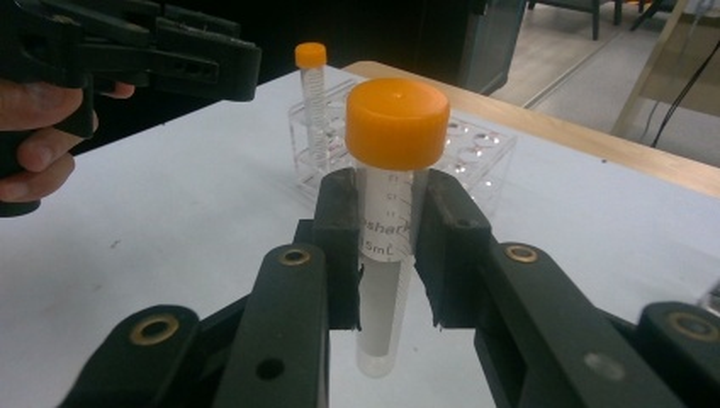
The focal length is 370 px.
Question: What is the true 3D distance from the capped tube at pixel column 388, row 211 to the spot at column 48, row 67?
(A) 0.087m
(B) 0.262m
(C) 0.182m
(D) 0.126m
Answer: D

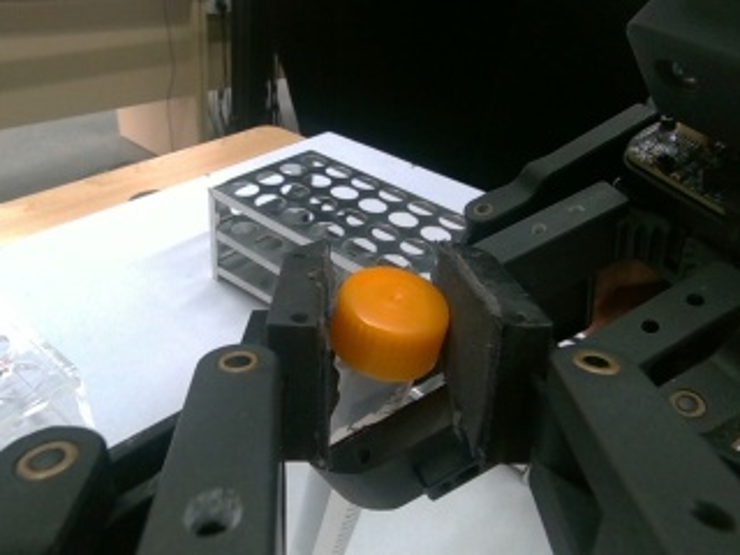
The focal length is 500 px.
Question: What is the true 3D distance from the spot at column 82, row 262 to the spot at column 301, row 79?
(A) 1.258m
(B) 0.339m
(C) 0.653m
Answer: A

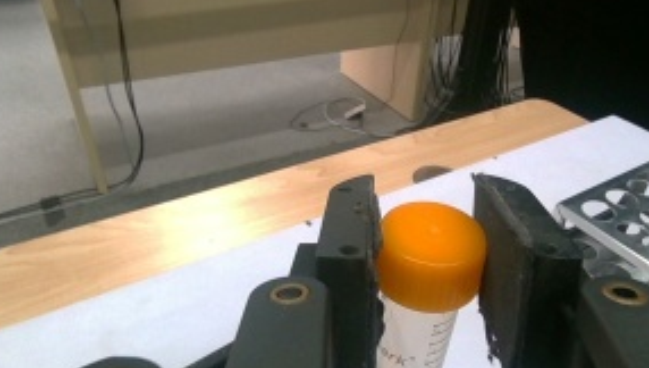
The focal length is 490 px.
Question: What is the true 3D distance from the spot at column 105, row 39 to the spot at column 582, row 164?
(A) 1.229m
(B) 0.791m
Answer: A

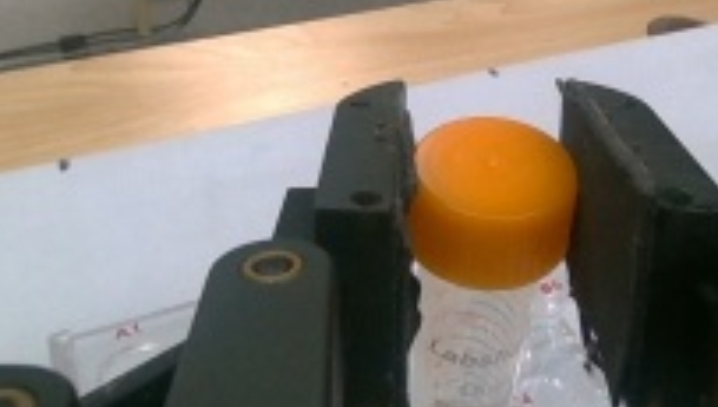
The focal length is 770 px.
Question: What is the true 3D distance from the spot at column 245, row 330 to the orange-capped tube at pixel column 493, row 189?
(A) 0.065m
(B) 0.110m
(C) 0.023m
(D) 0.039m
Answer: D

